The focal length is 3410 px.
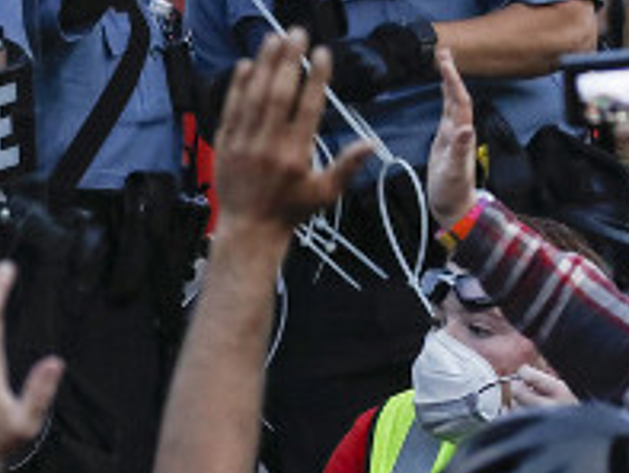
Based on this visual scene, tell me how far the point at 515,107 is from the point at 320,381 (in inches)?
22.3

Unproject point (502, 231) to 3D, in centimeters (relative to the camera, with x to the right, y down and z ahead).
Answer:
(24, -1, 431)

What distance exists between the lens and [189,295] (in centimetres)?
580

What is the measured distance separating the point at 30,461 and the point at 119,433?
0.19 metres

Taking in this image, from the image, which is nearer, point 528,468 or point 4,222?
point 528,468

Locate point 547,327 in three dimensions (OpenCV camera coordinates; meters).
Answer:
(0.29, 0.11, 4.33)

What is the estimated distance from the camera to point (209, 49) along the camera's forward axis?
233 inches

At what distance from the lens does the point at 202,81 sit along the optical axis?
575 centimetres

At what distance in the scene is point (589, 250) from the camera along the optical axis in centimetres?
512

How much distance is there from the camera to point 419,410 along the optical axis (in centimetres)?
506

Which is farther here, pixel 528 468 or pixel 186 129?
pixel 186 129

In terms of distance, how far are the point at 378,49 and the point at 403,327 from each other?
0.51 m

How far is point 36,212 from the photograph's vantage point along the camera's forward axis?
5.28 meters

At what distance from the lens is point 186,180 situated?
5853 millimetres

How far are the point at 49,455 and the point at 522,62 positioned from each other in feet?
3.33

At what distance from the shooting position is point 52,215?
211 inches

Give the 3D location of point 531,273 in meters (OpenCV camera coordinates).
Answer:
(0.27, 0.05, 4.31)

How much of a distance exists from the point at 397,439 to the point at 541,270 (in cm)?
88

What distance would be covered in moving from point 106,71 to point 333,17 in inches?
15.4

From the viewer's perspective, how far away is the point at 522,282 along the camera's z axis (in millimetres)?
4310
